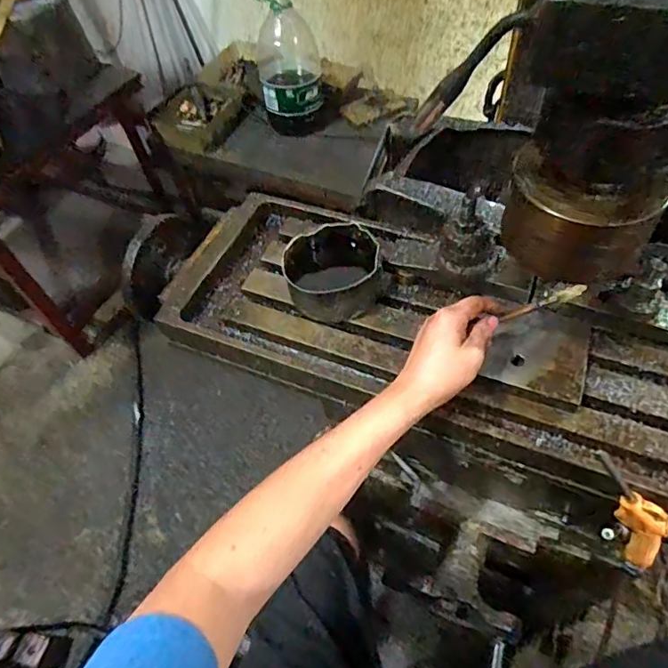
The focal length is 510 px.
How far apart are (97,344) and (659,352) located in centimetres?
161.6

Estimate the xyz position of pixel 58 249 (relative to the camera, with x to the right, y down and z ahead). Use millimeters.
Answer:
(-1123, -348, 2111)

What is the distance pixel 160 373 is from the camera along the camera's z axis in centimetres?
156.6

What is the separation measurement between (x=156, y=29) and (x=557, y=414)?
2.032 m

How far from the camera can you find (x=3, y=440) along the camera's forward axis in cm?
156.5

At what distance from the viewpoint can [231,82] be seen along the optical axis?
66.57 inches

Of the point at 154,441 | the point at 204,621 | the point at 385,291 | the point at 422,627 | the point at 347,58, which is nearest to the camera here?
the point at 204,621

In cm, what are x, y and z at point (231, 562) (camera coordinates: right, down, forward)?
(-6.8, 15.1, 35.4)

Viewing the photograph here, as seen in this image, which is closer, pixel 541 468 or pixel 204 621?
pixel 204 621

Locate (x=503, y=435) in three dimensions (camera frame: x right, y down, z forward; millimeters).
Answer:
(165, 97, 497)

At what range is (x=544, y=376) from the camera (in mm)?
499

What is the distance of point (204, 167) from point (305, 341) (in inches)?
47.46

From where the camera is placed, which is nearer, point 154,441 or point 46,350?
point 154,441

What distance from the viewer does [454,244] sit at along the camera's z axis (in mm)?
522

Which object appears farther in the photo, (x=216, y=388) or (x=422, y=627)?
(x=216, y=388)

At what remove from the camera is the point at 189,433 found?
5.126 feet

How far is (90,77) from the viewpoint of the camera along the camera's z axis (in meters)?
1.394

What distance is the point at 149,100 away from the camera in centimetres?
205.2

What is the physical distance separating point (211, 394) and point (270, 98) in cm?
89.2

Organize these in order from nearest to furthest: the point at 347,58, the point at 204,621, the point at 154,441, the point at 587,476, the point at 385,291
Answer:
the point at 204,621 → the point at 587,476 → the point at 385,291 → the point at 154,441 → the point at 347,58

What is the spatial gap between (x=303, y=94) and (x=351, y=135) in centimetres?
20.8

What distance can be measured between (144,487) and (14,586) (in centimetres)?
35.4

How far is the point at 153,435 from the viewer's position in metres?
1.521
